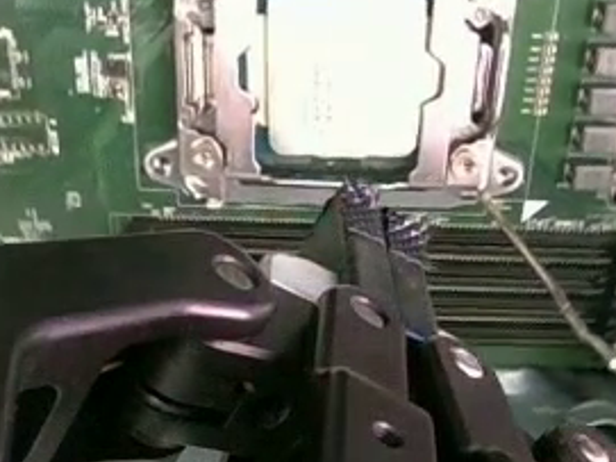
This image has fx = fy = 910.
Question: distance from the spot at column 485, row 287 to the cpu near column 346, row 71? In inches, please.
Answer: 3.1 in

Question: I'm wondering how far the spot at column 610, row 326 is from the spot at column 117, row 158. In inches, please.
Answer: 5.8 in

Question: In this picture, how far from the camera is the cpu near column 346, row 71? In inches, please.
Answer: 9.0 in

